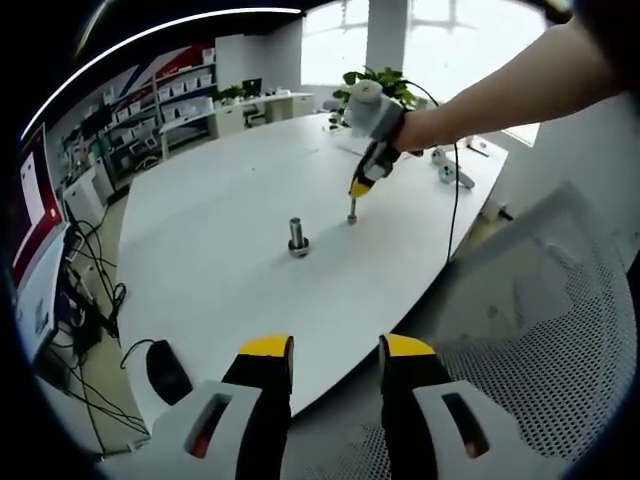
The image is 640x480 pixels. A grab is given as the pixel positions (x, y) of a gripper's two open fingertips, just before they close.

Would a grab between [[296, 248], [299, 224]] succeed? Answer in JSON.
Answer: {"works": true}

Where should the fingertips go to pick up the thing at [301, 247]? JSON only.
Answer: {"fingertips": [[279, 242], [315, 234]]}

